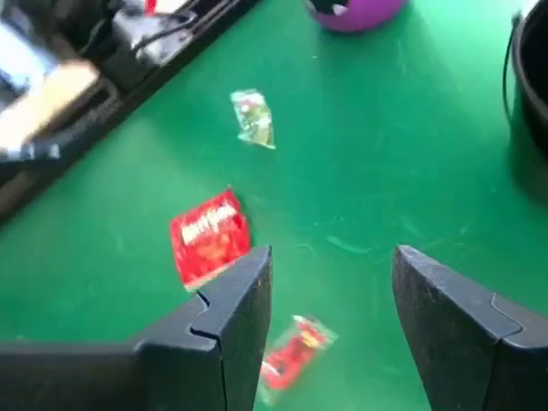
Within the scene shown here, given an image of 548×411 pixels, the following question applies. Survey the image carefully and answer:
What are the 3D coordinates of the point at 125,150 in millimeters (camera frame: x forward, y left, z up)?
(444, 170, 64)

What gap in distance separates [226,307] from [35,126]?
561 millimetres

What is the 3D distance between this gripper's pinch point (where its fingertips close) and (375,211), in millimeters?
213

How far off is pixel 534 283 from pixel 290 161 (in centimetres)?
22.5

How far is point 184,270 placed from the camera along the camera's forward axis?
1.150 ft

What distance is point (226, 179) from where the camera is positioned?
1.237 ft

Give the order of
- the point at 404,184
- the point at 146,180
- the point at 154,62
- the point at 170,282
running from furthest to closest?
the point at 154,62 > the point at 146,180 > the point at 170,282 > the point at 404,184

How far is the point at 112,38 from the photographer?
0.41m

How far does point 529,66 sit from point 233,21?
0.35 metres

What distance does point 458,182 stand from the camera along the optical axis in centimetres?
29.3

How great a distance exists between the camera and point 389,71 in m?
0.36

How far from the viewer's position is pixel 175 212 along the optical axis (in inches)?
15.10

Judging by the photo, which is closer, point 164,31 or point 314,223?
point 314,223

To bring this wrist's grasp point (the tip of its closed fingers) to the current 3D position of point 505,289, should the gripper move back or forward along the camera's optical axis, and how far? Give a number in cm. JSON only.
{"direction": "forward", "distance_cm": 14.5}

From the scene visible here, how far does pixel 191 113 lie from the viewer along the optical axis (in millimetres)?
430

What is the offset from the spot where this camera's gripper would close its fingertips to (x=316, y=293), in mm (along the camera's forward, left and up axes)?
(193, -15, -54)

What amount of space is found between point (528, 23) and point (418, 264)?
0.661 ft

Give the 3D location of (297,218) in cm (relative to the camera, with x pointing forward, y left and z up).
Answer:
(33.3, -2.2, -1.2)

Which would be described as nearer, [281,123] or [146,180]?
[281,123]

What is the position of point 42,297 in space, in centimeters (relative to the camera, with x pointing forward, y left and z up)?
(40.2, 23.6, -9.4)

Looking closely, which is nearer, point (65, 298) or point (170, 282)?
point (170, 282)

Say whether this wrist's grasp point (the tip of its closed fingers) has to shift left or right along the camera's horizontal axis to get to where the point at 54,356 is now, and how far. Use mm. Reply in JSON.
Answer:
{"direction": "left", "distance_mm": 41}

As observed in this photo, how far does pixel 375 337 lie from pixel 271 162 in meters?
0.19

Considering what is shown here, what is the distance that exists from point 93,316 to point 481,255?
0.35 m

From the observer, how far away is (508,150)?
0.29 metres

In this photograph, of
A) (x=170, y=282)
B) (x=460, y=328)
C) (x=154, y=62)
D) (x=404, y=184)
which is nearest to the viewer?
(x=460, y=328)

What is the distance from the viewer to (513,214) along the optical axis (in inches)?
10.59
